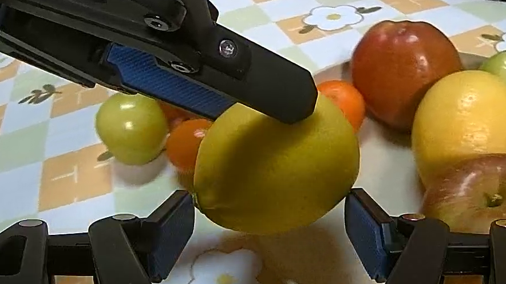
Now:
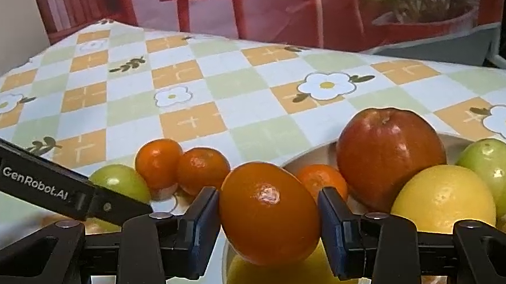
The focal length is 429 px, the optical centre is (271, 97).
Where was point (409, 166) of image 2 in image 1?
[428, 75]
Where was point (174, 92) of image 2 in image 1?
hidden
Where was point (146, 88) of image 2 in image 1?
hidden
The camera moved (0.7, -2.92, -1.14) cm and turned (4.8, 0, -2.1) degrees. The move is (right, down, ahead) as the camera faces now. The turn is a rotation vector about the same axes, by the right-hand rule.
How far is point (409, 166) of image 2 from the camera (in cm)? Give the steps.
Match in image 1: (428, 75)
Lens distortion: too large to triangulate
Depth ≈ 22.8 cm
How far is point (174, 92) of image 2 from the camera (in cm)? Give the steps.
Match in image 1: hidden, so can't triangulate
Depth ≈ 44.0 cm
